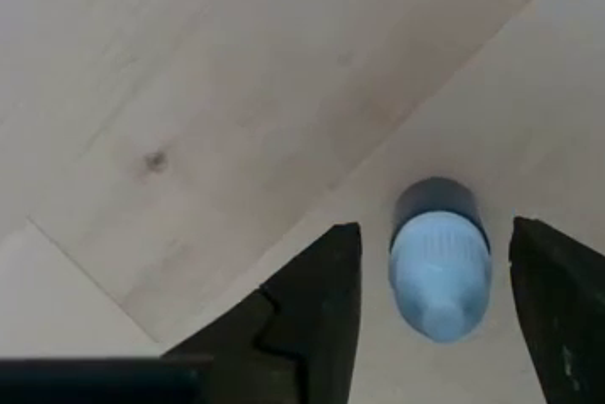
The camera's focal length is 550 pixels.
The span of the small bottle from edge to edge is 1.8 centimetres.
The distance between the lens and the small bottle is 9.4 centimetres.
